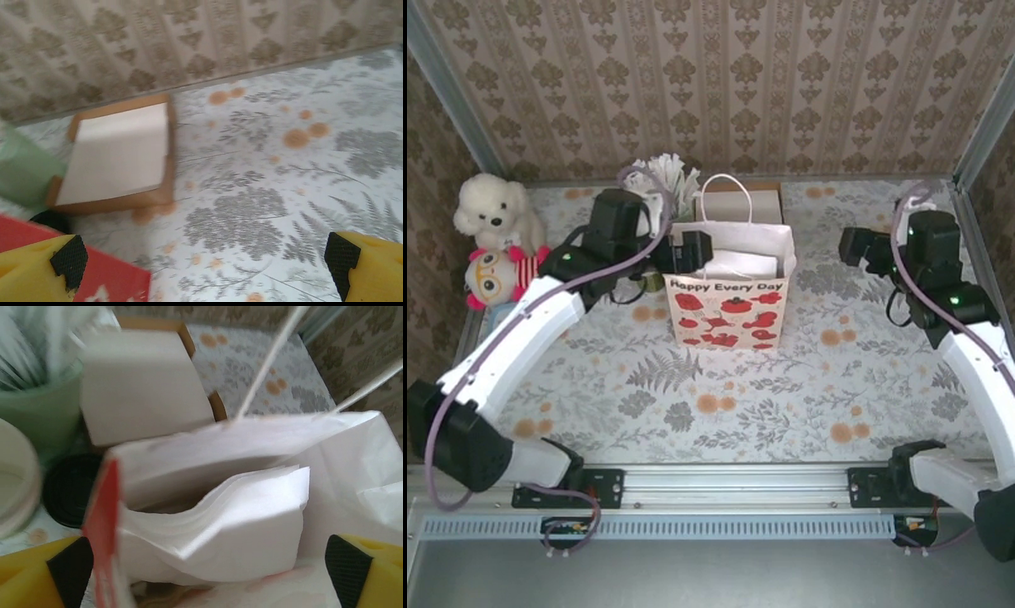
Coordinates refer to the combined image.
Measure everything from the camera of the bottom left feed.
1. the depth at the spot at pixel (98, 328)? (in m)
Roughly 0.183 metres
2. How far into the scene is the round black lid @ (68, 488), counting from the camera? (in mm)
Roughly 299 millimetres
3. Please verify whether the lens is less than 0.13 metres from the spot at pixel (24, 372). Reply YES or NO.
NO
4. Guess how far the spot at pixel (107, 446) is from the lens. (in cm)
Roughly 31.0 centimetres
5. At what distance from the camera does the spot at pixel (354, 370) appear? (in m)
Roughly 0.676 metres
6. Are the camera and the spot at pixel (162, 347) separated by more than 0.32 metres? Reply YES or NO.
YES
